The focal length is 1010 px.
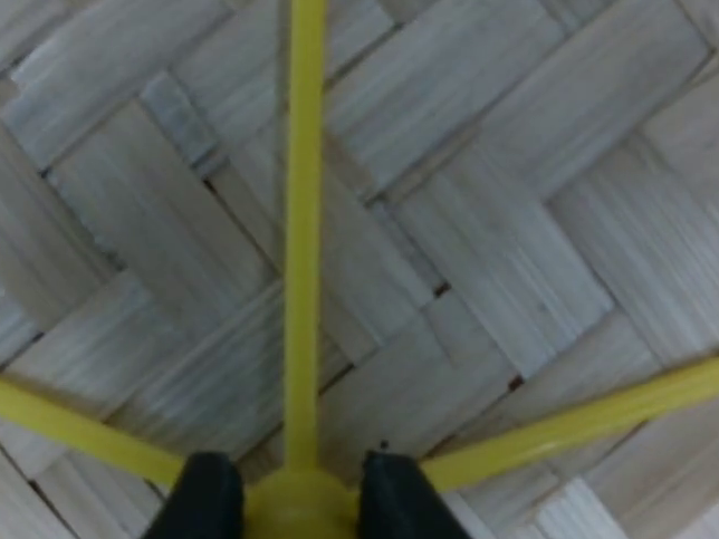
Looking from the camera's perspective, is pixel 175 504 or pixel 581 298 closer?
pixel 175 504

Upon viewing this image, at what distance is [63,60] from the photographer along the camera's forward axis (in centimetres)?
13.3

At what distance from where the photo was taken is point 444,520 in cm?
9.9

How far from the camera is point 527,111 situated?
0.137m

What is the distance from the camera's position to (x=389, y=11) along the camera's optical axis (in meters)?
0.134

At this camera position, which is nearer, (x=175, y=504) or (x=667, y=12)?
(x=175, y=504)

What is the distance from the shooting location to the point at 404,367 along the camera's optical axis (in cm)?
13.8

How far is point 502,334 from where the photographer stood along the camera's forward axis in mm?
138

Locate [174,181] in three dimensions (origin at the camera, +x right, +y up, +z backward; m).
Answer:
(-0.025, 0.012, -0.136)

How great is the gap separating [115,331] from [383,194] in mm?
41

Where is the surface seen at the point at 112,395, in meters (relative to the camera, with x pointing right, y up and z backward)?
(-0.034, -0.017, -0.137)

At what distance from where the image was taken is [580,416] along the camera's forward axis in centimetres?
13.7

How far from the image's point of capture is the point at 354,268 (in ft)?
0.456

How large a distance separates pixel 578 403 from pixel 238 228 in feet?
0.169

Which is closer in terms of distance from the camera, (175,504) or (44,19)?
(175,504)

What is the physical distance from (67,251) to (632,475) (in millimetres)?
82

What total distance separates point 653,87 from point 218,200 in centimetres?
5.9

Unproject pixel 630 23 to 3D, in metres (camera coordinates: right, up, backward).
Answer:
(0.035, 0.032, -0.135)

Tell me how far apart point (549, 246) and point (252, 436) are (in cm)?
4.8

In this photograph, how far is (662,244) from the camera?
0.138 metres

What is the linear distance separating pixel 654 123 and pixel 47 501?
0.319ft
